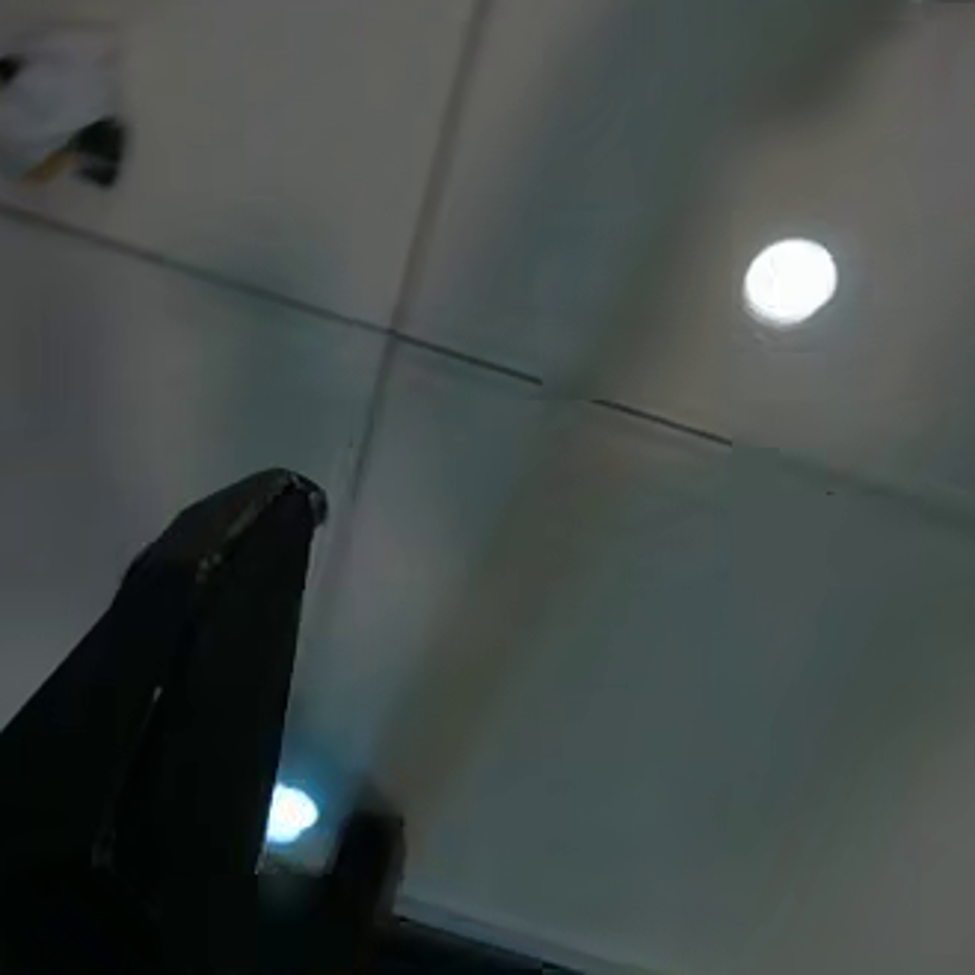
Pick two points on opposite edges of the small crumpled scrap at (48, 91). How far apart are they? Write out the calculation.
True span ≈ 8.3 cm
Endpoints: (42, 181), (53, 30)
Apparent span = √((53 − 42)² + (181 − 30)²) = 151 px
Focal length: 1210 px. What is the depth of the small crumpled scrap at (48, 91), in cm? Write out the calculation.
Depth = focal length × true span / apparent span = 1210 × 8.3 / 151 = 66.5 cm
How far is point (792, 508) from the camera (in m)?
0.678
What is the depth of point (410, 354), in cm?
65.2
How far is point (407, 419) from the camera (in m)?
0.670
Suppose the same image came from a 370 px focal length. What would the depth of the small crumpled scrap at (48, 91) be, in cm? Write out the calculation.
Depth = focal length × true span / apparent span = 370 × 8.3 / 151 = 20.3 cm
